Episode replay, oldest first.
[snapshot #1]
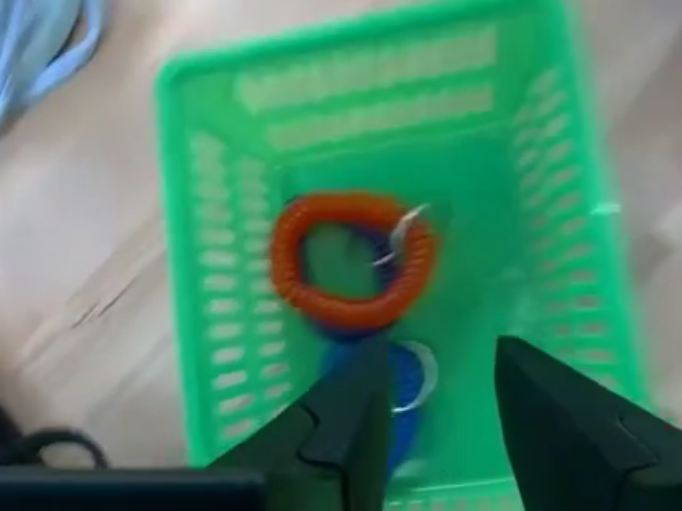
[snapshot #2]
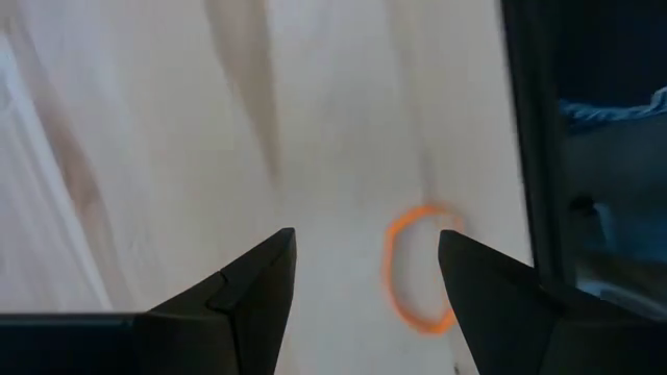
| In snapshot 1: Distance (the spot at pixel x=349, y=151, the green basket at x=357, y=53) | 4.8 cm |
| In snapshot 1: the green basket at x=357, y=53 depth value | 15.0 cm |
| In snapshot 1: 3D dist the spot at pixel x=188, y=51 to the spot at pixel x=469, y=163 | 12.0 cm |
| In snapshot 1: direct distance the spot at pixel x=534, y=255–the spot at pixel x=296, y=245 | 7.9 cm |
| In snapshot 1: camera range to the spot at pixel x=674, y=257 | 16.8 cm |
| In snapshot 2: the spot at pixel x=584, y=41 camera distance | 16.2 cm |
